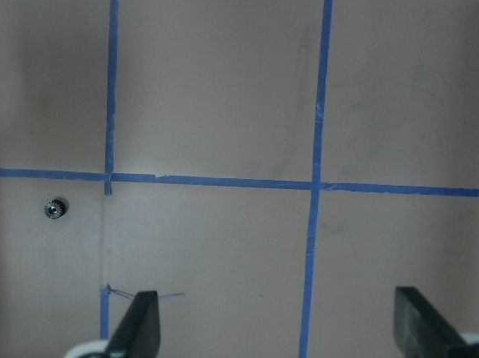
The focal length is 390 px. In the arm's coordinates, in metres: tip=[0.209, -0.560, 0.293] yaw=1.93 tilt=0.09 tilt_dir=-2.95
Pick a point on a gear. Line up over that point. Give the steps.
Gear: at (55, 208)
Going straight down, the gripper lands at: (252, 200)
Gap right in the image ≈ -0.233 m
Gap up in the image ≈ -0.002 m
Image right, in the arm's axes = (cos(yaw), sin(yaw)) = (cos(1.93), sin(1.93)) = (-0.352, 0.936)
Image up, in the arm's axes = (-sin(yaw), cos(yaw)) = (-0.936, -0.352)
Move = gap right * image right + gap up * image up = -0.233 * (-0.352, 0.936) + (-0.002) * (-0.936, -0.352) = (0.084, -0.217) m
Target = tip + move = (0.209, -0.560) + (0.084, -0.217) = (0.293, -0.777) m
Length of the move = sqrt(0.084^2 + (-0.217)^2) = 0.233 m
Lined up already (within 0.02 m)? 0.233 >= 0.02, so no
